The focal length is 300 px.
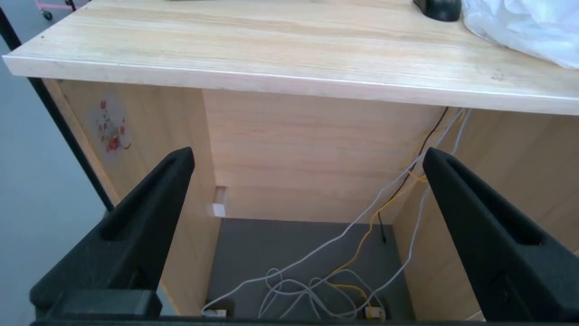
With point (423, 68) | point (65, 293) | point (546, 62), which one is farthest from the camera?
point (546, 62)

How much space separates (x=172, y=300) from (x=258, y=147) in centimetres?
48.4

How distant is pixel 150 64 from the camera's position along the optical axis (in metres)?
0.254

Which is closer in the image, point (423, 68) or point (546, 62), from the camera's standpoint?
point (423, 68)

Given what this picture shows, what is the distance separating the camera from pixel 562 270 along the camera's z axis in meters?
0.074

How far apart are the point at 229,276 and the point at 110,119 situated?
2.653 ft

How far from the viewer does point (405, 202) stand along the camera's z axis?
112.1cm

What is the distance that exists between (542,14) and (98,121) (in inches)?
19.94

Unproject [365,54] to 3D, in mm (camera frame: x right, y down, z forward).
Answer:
(80, -121, 301)

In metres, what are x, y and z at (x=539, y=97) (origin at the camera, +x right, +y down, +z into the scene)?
(0.235, -0.071, 0.274)

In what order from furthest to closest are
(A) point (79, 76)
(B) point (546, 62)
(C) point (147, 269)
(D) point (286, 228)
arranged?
1. (D) point (286, 228)
2. (B) point (546, 62)
3. (A) point (79, 76)
4. (C) point (147, 269)

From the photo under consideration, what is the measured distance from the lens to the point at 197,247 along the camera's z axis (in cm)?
85.8

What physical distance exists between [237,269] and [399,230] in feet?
2.095

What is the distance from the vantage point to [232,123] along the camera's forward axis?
87.2cm

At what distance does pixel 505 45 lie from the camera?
34.2 cm

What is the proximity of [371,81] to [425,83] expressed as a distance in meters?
0.051

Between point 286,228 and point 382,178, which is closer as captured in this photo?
point 382,178

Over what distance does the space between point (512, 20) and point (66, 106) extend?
491mm

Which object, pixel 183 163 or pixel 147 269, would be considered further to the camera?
pixel 183 163

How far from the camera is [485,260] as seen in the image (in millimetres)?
91

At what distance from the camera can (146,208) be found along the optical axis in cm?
9.2

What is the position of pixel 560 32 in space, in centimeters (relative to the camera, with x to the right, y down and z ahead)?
(27.3, -14.2, 29.5)

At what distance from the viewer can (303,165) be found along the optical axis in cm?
100.1
